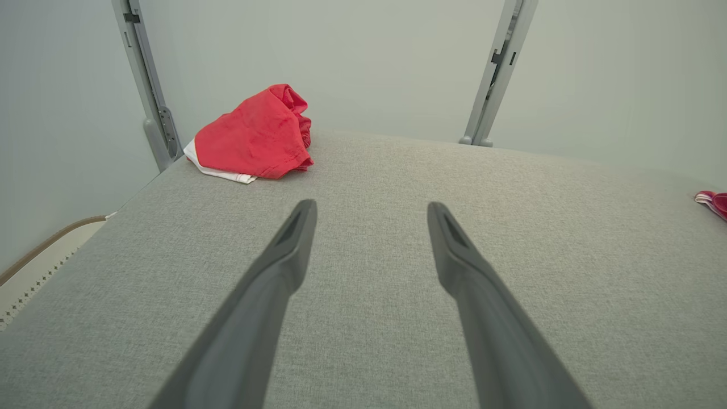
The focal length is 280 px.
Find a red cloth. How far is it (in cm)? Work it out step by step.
Pixel: (253, 142)
Edges: (198, 155), (310, 121)
Apparent size = sqrt((310 - 198)^2 + (155 - 121)^2) = 117 px
Real size: about 16.5 cm
Depth = focal length * real size / apparent size = 280 * 16.5 / 117 = 39.5 cm
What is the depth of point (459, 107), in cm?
85.4
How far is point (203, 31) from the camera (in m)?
0.750
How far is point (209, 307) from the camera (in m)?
0.228
